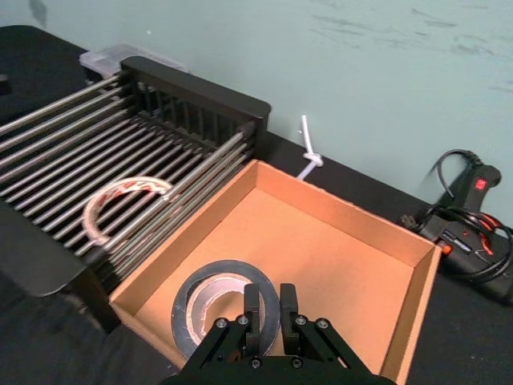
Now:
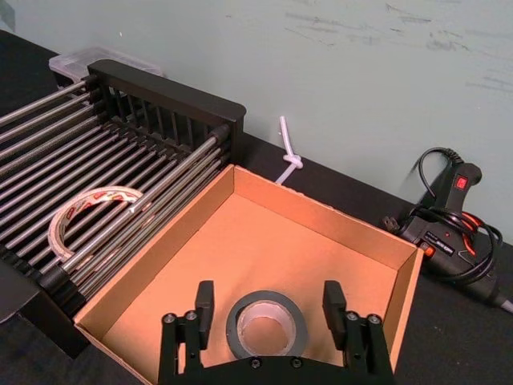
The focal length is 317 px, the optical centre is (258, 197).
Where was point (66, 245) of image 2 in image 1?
[100, 230]
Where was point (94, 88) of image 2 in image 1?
[125, 83]
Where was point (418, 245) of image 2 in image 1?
[435, 242]
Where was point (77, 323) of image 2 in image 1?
[112, 301]
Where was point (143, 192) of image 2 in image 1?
[172, 183]
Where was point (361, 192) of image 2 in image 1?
[380, 191]
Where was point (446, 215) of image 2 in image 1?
[465, 215]
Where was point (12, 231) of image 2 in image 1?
[48, 215]
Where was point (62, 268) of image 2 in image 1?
[103, 249]
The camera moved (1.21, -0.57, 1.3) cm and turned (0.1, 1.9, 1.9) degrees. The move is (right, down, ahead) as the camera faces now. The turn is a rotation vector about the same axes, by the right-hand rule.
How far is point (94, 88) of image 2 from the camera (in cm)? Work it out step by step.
In image 1: (125, 83)
Lens distortion: small
Corrected for the turn = (125, 83) rotated by (-0.1, -1.9, -1.9) degrees = (109, 87)
Parallax in x = 109 − 94 = 15 px
Pixels from centre = 109 − 258 = -149 px
Depth = (focal length × move right − pixels from centre × move ahead) / parallax = (317 × 1.21 − (-149) × 1.3) / 15 = (383.57 − (-193.7)) / 15 = 577.27 / 15 = 38.5 cm
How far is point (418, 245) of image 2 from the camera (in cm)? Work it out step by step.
In image 1: (435, 242)
Lens distortion: small
Corrected for the turn = (435, 242) rotated by (-0.1, -1.9, -1.9) degrees = (423, 236)
Parallax in y = 236 − 245 = -9 px, too small to triangulate
Depth by eye ≈ 28.5 cm
